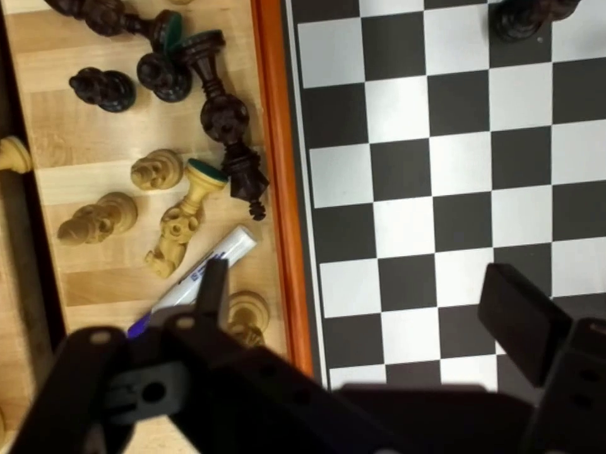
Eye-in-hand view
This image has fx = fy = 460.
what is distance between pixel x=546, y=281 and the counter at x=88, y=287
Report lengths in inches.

Around 12.9in.

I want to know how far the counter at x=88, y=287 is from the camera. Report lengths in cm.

Approximately 33.4cm.

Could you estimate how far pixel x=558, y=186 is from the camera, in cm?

32.0cm.

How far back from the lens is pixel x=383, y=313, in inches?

Somewhere near 12.9in.

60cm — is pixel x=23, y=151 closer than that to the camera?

Yes

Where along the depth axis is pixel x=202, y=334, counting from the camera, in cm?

I'd estimate 10.9cm.

